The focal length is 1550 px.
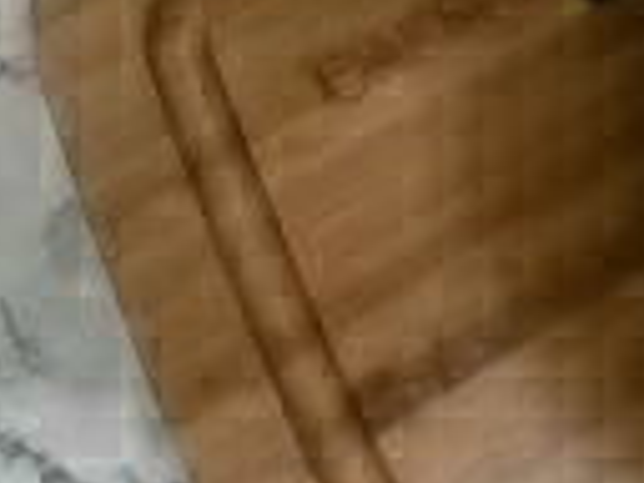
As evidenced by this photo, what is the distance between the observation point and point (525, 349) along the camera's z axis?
0.698 ft

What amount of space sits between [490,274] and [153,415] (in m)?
0.054

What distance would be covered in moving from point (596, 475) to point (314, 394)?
4.0 centimetres

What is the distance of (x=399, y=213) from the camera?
216 mm

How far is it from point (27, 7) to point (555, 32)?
0.081 metres

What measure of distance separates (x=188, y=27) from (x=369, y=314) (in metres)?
0.048

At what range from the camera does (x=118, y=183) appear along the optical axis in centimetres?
21.6

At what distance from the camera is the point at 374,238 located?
21.5cm

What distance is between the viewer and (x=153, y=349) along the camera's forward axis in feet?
0.695

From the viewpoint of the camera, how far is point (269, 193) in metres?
0.216

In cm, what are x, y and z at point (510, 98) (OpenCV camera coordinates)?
(2.7, -2.0, 22.0)

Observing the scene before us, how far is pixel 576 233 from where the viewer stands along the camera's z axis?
216mm

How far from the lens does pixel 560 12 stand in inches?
8.76

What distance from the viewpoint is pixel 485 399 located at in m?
0.211

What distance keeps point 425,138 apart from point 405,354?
31 mm

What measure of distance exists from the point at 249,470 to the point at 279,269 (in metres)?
0.028

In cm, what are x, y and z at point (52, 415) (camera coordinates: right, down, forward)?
(-3.9, 2.5, 22.8)

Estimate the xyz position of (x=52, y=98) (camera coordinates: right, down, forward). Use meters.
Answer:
(-0.037, -0.020, 0.218)
